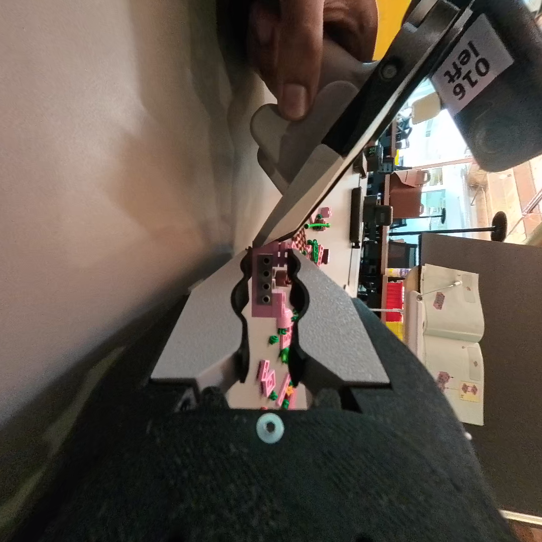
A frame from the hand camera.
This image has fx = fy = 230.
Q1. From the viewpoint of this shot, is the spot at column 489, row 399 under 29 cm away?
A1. no

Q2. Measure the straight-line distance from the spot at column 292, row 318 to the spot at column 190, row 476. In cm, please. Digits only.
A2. 20.2

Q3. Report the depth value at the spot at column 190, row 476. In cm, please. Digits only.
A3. 4.3

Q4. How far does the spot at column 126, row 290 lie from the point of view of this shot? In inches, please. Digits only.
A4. 3.6

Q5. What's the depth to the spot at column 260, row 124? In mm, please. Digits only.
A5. 126

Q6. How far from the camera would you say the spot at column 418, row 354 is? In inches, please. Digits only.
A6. 15.4

